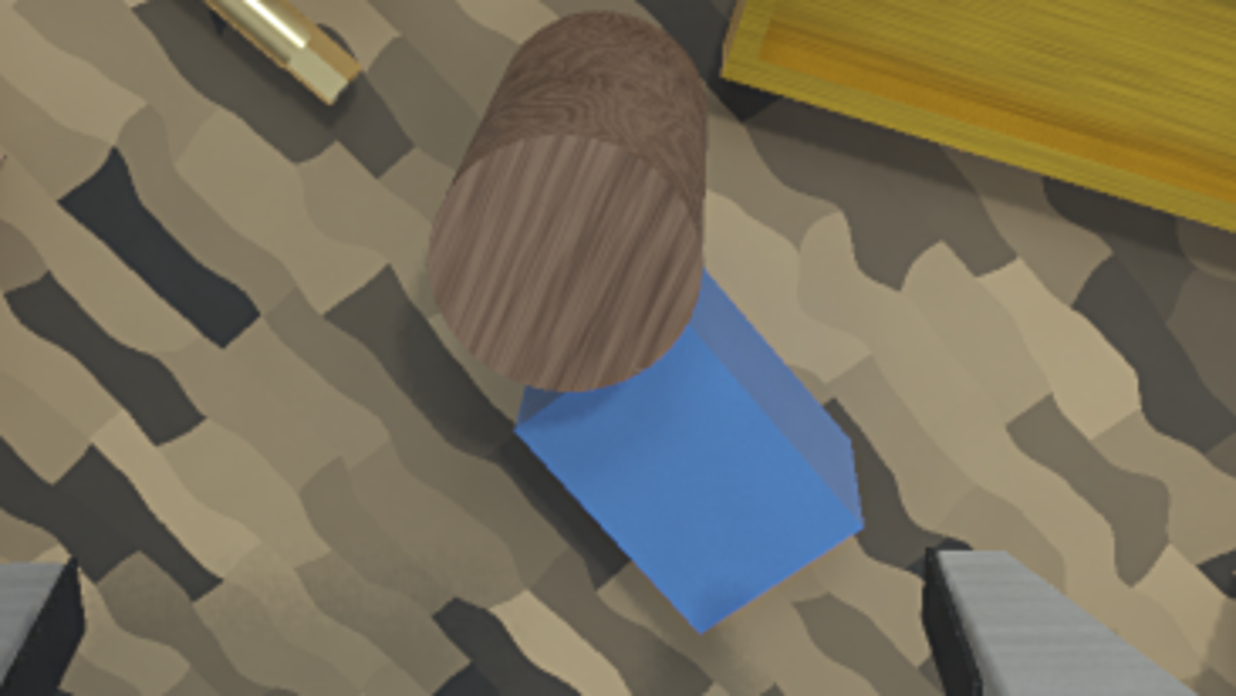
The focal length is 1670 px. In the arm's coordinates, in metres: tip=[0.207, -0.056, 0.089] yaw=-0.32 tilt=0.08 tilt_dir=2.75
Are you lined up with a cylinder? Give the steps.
Cylinder: pixel (579, 207)
Where the gripper would land: (560, 336)
Gap right in the picture ≈ 0.003 m
Gap up in the picture ≈ 0.020 m
Picture right, in the arm's axes = (cos(yaw), sin(yaw)) = (cos(-0.32), sin(-0.32)) = (0.949, -0.315)
Picture up, in the arm's axes = (-sin(yaw), cos(yaw)) = (0.315, 0.949)
Move = gap right × picture right + gap up × picture up = 0.003 × (0.949, -0.315) + 0.020 × (0.315, 0.949) = (0.009, 0.018) m
New position = tip + move = (0.207, -0.056) + (0.009, 0.018) = (0.216, -0.038) m
Length of the move = √(0.009² + 0.018²) = 0.02012 m
Lined up (within 0.02 m)? 0.02012 ≥ 0.02, so no
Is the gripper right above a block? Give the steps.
Block: pixel (704, 464)
Where the gripper would land: (560, 336)
Gap right in the picture ≈ 0.020 m
Gap up in the picture ≈ -0.042 m
Picture right, in the arm's axes = (cos(yaw), sin(yaw)) = (cos(-0.32), sin(-0.32)) = (0.949, -0.315)
Picture up, in the arm's axes = (-sin(yaw), cos(yaw)) = (0.315, 0.949)
Move = gap right × picture right + gap up × picture up = 0.020 × (0.949, -0.315) + (-0.042) × (0.315, 0.949) = (0.006, -0.046) m
New position = tip + move = (0.207, -0.056) + (0.006, -0.046) = (0.213, -0.102) m
Length of the move = √(0.006² + (-0.046)²) = 0.046 m
Lined up (within 0.02 m)? 0.046 ≥ 0.02, so no
